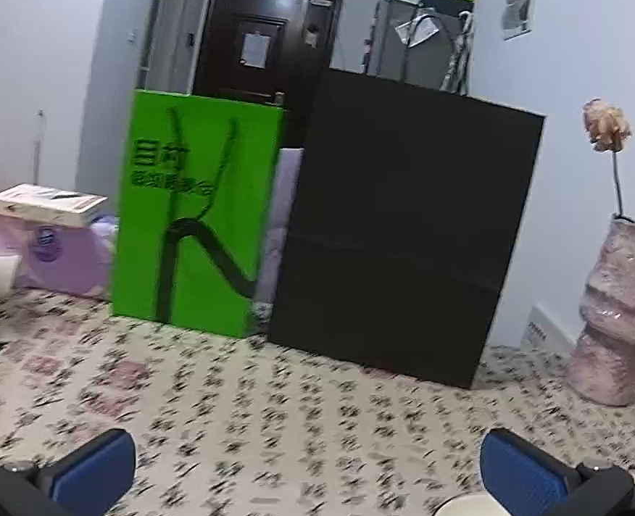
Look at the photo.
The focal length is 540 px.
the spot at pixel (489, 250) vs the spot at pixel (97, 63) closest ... the spot at pixel (489, 250)
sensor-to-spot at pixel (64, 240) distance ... 63 cm
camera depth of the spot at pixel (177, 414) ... 46 cm
